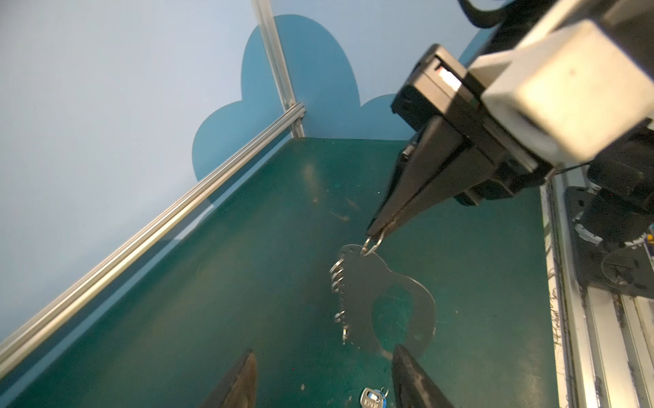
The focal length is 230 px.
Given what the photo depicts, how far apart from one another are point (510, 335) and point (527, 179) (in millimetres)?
244

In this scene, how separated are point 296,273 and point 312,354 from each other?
13.5 cm

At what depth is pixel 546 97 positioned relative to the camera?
63mm

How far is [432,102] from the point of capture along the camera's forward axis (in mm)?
125

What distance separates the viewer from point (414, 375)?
0.075 m

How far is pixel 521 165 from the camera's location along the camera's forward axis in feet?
0.425

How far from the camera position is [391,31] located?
1.746ft

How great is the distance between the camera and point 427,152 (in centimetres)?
13.2

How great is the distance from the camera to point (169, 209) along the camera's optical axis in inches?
19.77

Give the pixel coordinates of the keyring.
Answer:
[337,276]

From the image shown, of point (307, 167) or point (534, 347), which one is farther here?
point (307, 167)

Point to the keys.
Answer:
[372,398]

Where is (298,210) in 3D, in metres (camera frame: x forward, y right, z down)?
(0.542, -0.056, -0.033)

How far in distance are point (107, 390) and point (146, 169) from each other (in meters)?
0.375

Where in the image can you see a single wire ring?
(372,245)

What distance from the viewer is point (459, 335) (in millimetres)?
298

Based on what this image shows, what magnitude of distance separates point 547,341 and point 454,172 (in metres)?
0.288

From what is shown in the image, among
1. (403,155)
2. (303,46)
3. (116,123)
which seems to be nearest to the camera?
(403,155)

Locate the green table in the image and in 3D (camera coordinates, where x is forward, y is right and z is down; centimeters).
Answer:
(212,300), at (42.6, -20.4, 12.8)

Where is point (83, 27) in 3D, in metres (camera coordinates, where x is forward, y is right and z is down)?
(0.376, -0.388, -0.306)

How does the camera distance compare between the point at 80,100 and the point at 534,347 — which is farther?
the point at 80,100
